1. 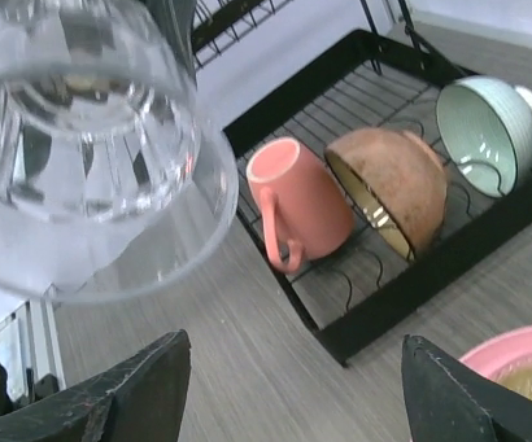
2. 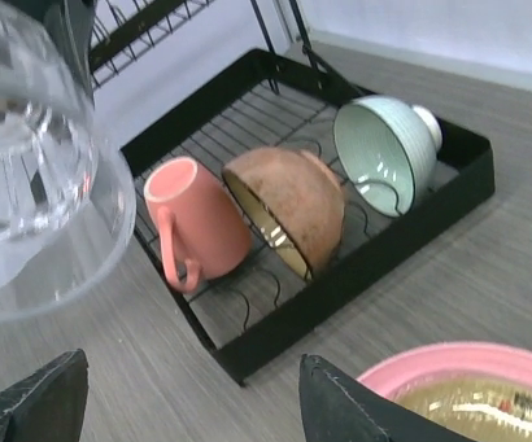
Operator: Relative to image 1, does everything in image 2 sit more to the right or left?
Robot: left
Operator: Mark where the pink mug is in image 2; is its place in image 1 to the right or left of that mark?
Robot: right
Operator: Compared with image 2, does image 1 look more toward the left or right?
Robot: left
